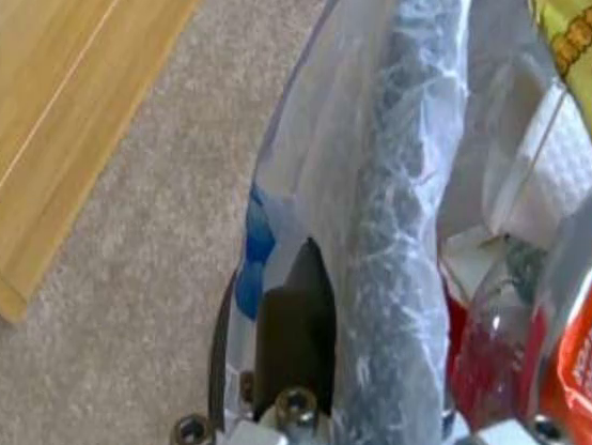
What's the length of the vector from point (105, 160) to point (184, 33)?
A. 64mm
B. 34mm
C. 18mm
D. 120mm
Answer: D. 120mm
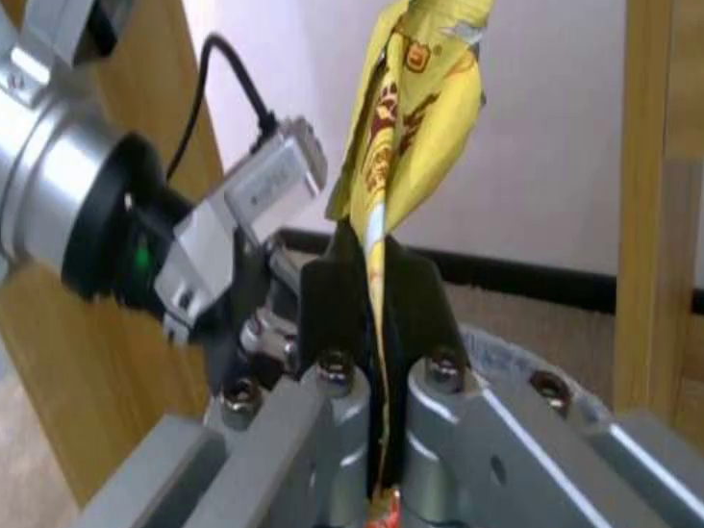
What's the length of the vector from point (472, 215) to point (485, 197)?
A. 73mm
B. 37mm
Answer: B. 37mm
